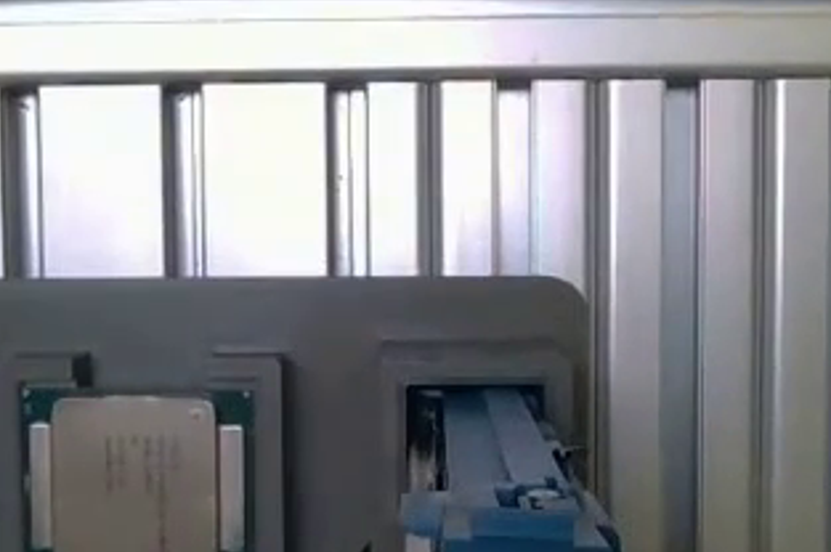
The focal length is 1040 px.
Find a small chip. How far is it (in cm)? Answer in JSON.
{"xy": [134, 460], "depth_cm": 23.1}
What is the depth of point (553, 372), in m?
0.229
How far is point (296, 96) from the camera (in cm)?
24.9
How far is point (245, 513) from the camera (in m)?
0.234
